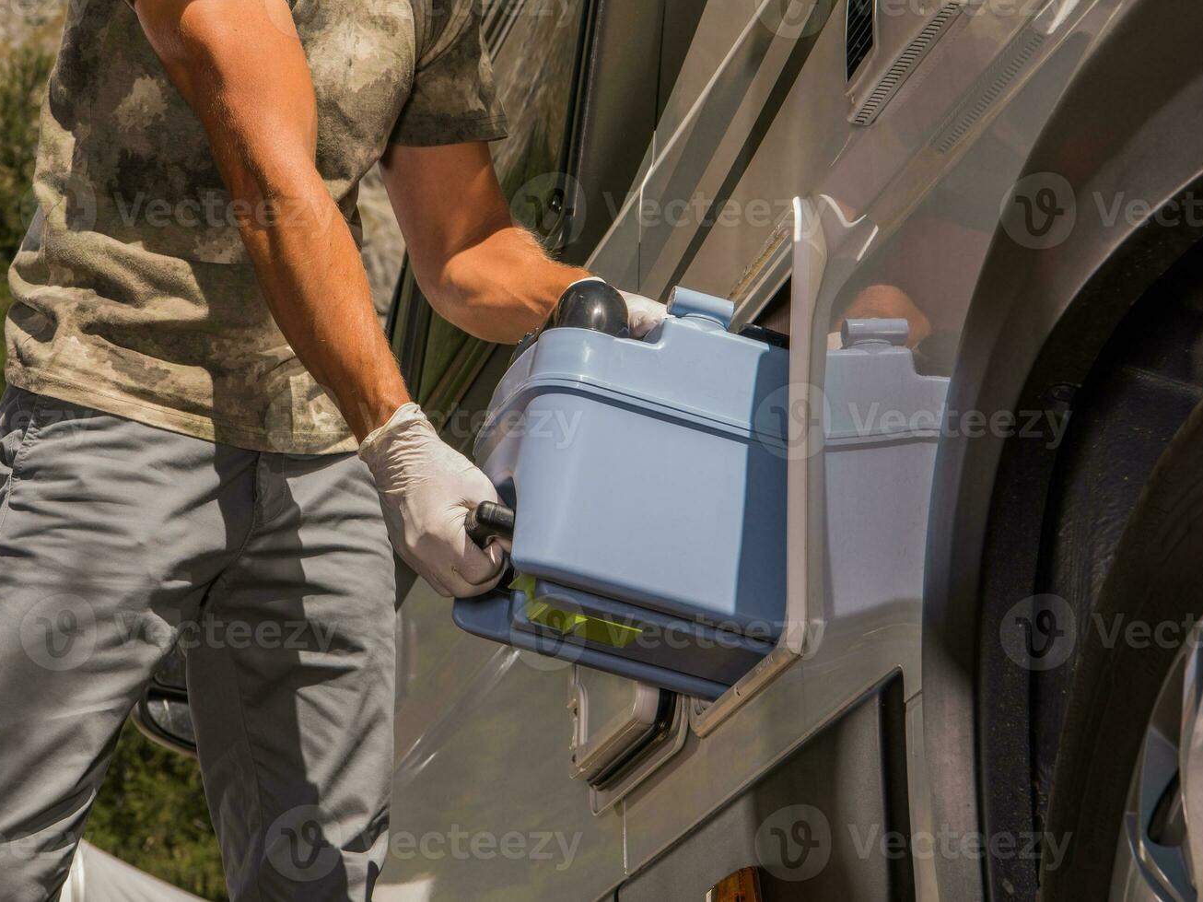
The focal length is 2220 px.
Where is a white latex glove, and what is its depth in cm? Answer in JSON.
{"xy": [431, 504], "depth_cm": 155.8}
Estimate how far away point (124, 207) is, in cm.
165.6
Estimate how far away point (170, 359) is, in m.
1.658
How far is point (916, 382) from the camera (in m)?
1.331
